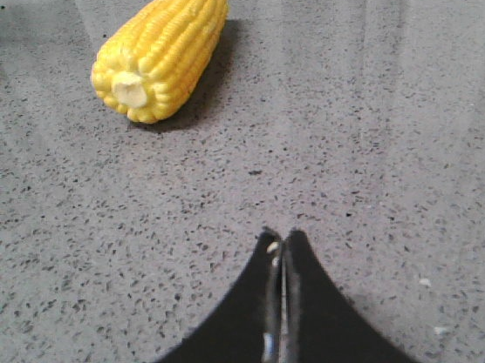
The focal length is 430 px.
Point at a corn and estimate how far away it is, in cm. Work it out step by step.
Location: (161, 49)
Endpoints: (134, 16), (198, 80)
Apparent size = √((198 − 134)² + (80 − 16)²) = 91 px
Real size ≈ 5.0 cm
Distance = focal length × real size / apparent size = 430 × 5.0 / 91 = 23.6 cm
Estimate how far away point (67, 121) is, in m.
0.247
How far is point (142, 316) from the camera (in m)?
0.147
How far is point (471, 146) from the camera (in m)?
0.213
